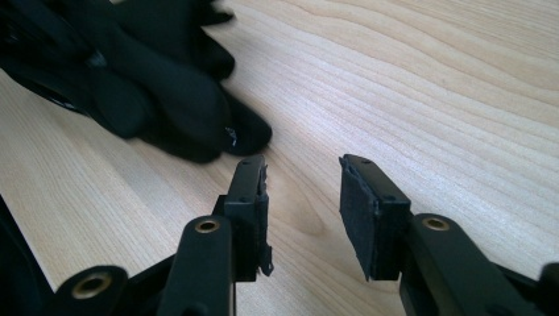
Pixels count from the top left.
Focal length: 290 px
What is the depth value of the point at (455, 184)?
13.2cm

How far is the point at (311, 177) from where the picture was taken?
14.8cm

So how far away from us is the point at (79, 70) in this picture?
15.2cm

